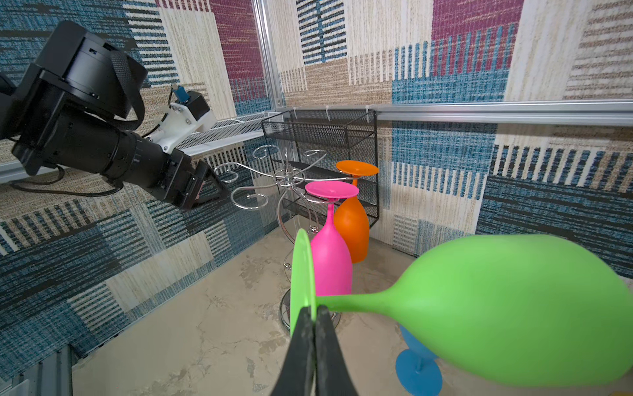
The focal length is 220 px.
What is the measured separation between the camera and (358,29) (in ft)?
1.737

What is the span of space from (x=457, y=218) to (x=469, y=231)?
0.038 m

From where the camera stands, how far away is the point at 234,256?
32.49 inches

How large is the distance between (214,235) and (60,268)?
13.57 inches

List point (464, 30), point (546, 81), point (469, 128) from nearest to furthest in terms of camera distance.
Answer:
point (546, 81) → point (464, 30) → point (469, 128)

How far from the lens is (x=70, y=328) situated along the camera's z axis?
0.533 meters

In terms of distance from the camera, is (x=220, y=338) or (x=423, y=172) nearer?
(x=220, y=338)

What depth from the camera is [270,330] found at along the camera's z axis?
502 mm

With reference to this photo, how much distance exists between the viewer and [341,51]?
578mm

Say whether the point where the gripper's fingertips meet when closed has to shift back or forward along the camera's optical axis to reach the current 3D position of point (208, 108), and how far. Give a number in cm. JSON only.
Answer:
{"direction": "forward", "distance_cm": 23.7}

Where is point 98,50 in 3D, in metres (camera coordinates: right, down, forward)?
(-0.203, -0.128, 0.210)

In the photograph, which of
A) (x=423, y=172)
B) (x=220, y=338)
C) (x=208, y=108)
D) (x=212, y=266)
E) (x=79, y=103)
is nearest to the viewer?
(x=79, y=103)

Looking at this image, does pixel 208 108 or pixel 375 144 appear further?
pixel 375 144

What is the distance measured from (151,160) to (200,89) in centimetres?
44.7

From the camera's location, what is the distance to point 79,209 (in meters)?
0.503

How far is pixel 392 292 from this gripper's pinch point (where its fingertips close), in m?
0.039

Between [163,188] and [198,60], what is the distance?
0.487 meters

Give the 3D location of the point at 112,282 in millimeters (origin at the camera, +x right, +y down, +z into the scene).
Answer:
(-519, 209, 574)

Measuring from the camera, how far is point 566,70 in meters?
0.347

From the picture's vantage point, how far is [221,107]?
687 mm

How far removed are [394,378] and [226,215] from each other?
62.9 cm

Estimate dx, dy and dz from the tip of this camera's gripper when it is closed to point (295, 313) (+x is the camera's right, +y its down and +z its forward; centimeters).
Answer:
(-0.8, 0.6, 2.0)

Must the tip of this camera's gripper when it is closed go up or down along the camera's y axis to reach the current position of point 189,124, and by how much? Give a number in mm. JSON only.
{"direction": "up", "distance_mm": 146}

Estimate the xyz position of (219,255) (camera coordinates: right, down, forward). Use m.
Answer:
(-0.329, 0.196, 0.781)

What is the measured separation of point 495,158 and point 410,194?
20.1cm

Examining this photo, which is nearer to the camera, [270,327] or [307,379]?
[307,379]

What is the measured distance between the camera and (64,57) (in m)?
0.202
